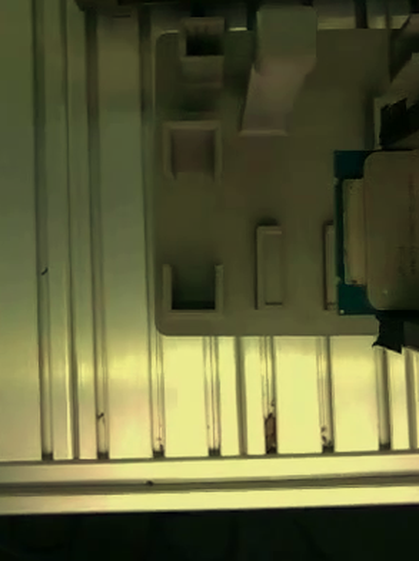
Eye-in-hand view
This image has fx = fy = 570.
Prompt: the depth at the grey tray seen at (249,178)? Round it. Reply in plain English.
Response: The grey tray seen at (249,178) sits 40 cm from the camera.

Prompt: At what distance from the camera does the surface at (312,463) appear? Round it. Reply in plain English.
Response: In camera coordinates, the surface at (312,463) has a depth of 40 cm.

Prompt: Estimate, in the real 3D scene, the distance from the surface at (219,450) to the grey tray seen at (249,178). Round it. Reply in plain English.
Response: The distance separating the surface at (219,450) and the grey tray seen at (249,178) is roughly 19 cm.

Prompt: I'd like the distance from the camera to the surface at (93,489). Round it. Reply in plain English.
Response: The surface at (93,489) is at a depth of 40 cm.

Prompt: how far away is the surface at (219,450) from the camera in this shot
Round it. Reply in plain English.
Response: The surface at (219,450) is at a depth of 40 cm.

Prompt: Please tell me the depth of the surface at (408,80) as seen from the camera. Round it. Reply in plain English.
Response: The surface at (408,80) is at a depth of 39 cm.

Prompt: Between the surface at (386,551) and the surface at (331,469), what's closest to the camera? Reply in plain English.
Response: Between the surface at (386,551) and the surface at (331,469), the one closer to the camera is the surface at (331,469).

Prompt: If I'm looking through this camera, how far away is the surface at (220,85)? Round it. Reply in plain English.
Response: The surface at (220,85) lies at roughly 40 cm from the camera.

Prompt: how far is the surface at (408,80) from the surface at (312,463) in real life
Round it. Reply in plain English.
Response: The actual distance between the surface at (312,463) and the surface at (408,80) is close to 27 cm.

